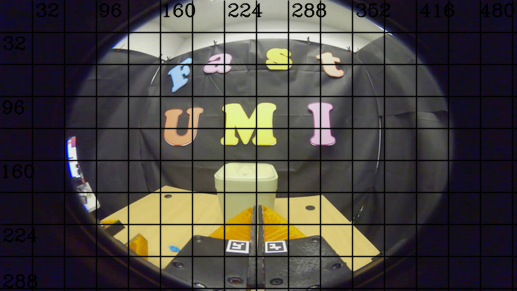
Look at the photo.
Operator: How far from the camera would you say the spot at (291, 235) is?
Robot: 0.079m.
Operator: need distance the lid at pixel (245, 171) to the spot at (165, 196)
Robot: 0.649m.
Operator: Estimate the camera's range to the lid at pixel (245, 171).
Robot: 0.421m.
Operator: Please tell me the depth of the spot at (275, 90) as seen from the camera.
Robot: 0.745m.
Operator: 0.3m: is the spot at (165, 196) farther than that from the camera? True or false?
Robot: True.
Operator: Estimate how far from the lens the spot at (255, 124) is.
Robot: 0.767m.
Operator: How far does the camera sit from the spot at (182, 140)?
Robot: 0.743m.
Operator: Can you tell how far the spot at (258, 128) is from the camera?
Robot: 0.767m.
